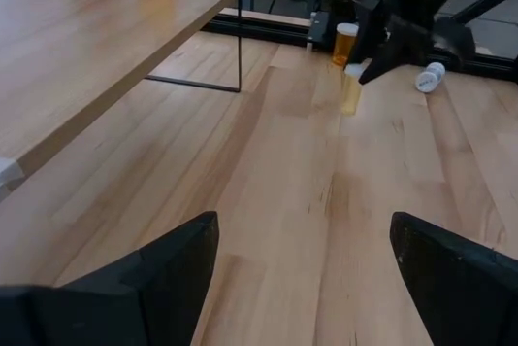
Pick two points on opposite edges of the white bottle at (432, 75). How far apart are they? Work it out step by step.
Physical span ≈ 6.2 cm
Edges: (418, 90), (442, 66)
Apparent span = √((442 - 418)² + (90 - 66)²) = 34 px
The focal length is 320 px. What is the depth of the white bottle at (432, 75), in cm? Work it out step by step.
Depth = focal length × physical span / apparent span = 320 × 6.2 / 34 = 58.4 cm
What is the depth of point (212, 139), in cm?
40.0
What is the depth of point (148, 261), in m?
0.069
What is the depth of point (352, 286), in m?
0.269
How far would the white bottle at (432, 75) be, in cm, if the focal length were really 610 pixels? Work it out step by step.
Depth = focal length × physical span / apparent span = 610 × 6.2 / 34 = 111.2 cm
